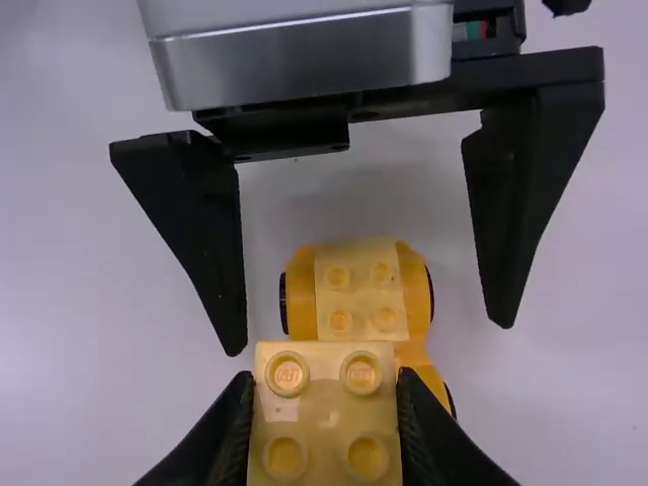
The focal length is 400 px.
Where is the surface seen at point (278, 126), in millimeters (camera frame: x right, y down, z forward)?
(-14, -37, 121)

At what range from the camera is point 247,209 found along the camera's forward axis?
0.203 metres

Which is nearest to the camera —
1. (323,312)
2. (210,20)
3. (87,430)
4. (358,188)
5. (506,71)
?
(210,20)

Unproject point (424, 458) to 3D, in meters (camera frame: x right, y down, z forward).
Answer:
(0.017, 0.035, 0.066)

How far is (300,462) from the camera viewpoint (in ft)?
0.268

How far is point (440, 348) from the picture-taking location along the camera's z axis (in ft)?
0.564

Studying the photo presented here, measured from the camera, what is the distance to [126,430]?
0.527ft

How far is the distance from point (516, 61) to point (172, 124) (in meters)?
0.188

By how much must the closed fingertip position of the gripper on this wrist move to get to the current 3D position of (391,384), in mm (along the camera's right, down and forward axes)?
(14, -4, -6)

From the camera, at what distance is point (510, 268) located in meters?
0.125

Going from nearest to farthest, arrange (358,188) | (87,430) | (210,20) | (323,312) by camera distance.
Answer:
1. (210,20)
2. (323,312)
3. (87,430)
4. (358,188)

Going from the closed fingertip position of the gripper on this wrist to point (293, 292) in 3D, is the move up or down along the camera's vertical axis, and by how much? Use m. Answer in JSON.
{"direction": "up", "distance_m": 0.018}

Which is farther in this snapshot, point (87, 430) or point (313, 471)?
point (87, 430)

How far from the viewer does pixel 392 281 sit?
14.6 cm

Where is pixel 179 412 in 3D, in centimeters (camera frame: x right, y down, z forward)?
(-6.0, 6.8, 16.3)

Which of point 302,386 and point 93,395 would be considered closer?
point 302,386

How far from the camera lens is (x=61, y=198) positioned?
208 mm

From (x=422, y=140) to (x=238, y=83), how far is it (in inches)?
6.26

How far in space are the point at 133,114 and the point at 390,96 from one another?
18.4 cm

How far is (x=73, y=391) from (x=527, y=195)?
0.624 feet

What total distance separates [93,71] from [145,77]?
0.114 ft

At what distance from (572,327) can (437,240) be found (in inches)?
2.75

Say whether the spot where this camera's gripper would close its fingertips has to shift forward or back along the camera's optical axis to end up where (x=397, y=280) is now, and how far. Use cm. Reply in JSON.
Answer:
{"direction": "forward", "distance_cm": 5.1}

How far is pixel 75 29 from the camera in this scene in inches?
10.36

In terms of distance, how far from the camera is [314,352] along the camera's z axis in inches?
3.60

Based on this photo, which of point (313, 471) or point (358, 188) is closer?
point (313, 471)

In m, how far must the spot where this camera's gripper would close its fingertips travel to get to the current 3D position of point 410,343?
0.063
